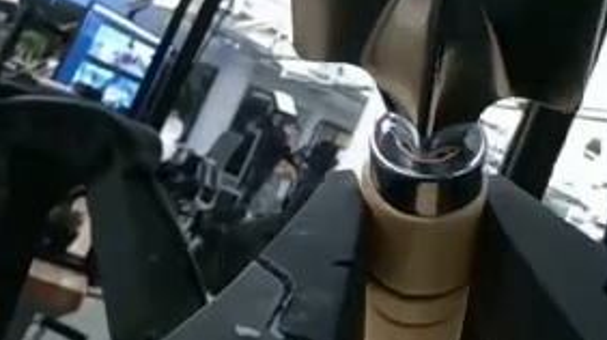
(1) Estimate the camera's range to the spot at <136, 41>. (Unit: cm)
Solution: I'd say 278.2 cm.
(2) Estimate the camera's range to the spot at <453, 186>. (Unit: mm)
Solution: Estimated at 88 mm.
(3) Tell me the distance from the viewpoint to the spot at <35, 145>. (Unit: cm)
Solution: Looks like 48.4 cm.
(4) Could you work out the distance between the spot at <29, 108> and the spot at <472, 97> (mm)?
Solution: That's roughly 437 mm.
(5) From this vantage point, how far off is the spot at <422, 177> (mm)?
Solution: 88 mm or so.
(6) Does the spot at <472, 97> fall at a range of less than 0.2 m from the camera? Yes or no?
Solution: Yes
